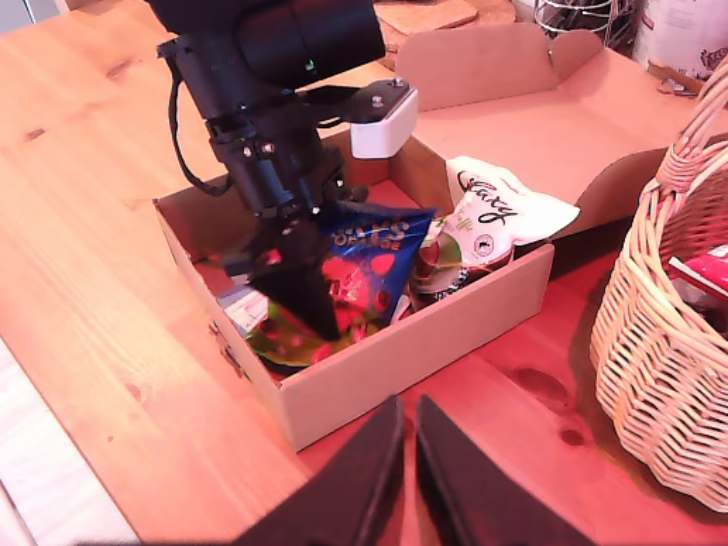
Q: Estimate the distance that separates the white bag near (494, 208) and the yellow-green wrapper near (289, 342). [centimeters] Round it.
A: 16
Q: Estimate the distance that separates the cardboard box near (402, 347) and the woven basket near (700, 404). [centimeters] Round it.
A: 16
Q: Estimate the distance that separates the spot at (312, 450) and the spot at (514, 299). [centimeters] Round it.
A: 16
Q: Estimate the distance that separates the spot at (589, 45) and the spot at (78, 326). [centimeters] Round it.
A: 50
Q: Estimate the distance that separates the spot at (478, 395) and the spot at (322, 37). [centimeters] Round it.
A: 24
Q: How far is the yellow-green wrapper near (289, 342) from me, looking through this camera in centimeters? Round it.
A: 41
